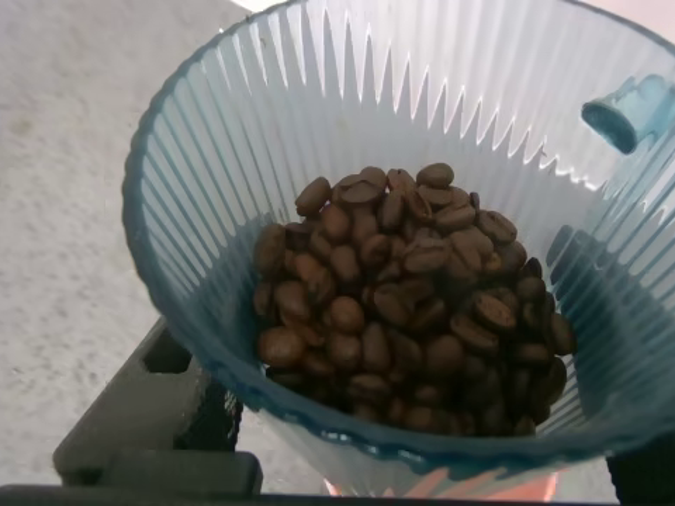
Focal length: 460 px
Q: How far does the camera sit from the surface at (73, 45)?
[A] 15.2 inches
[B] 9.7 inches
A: [A] 15.2 inches
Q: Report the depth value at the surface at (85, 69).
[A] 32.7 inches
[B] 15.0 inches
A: [B] 15.0 inches
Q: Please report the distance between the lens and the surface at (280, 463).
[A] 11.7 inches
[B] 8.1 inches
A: [A] 11.7 inches
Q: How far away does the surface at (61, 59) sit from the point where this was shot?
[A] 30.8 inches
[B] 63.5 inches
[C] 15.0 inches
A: [C] 15.0 inches
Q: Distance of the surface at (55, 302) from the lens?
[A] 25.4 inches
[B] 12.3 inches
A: [B] 12.3 inches
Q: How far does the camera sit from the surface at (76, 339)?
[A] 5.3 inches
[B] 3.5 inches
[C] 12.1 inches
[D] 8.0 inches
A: [C] 12.1 inches
